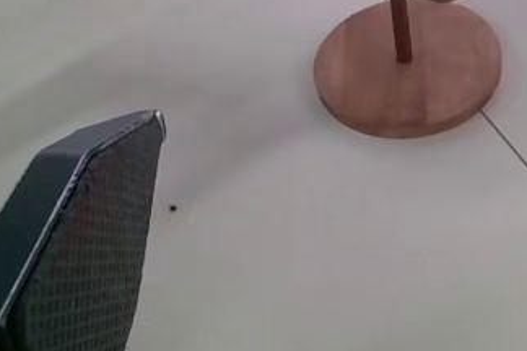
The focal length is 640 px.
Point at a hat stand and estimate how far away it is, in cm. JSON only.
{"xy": [407, 69], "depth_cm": 48.2}
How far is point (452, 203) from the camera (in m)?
0.403
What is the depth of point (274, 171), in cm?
45.1
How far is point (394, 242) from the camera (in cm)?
39.2
